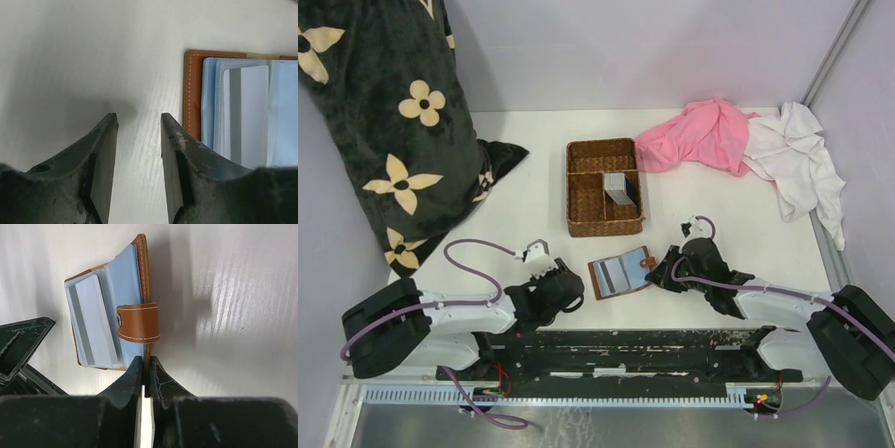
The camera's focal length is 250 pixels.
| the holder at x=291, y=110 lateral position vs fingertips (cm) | right: 13.0 |
